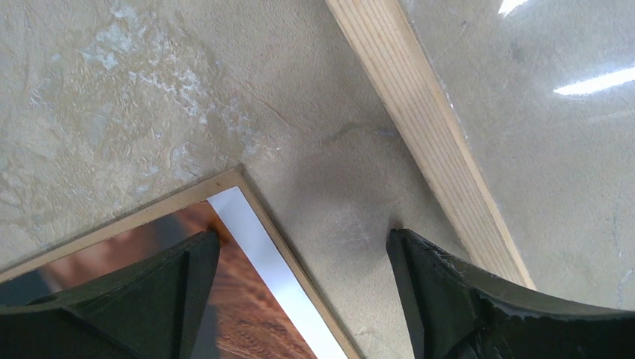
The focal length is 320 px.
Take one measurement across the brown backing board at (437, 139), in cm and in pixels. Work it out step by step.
True span ≈ 2.0 cm
Opposite edges: (412, 154), (459, 128)
Span in the image = √((459 - 412)² + (154 - 128)²) = 54 px
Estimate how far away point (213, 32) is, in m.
0.12
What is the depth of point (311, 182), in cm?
14.1
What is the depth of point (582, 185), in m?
0.14
